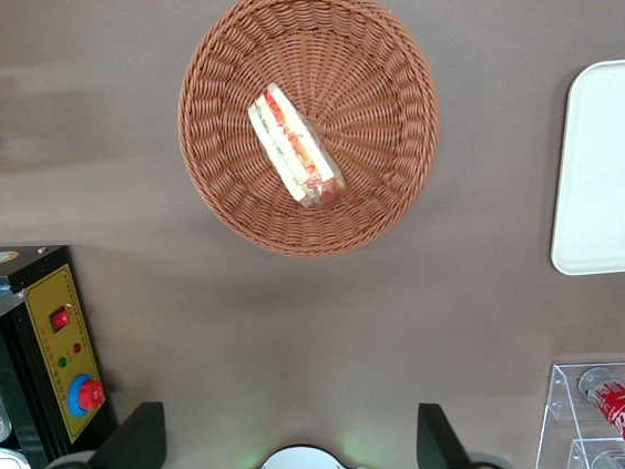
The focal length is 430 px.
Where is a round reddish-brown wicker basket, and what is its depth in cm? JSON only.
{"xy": [380, 110], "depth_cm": 51.2}
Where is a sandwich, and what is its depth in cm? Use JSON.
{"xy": [296, 149], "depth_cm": 44.8}
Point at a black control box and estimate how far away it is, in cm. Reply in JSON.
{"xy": [63, 355], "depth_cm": 56.9}
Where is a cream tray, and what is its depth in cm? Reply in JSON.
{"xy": [622, 167], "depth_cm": 54.0}
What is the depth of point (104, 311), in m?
0.632
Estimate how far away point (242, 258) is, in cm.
59.7
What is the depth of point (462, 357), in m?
0.649
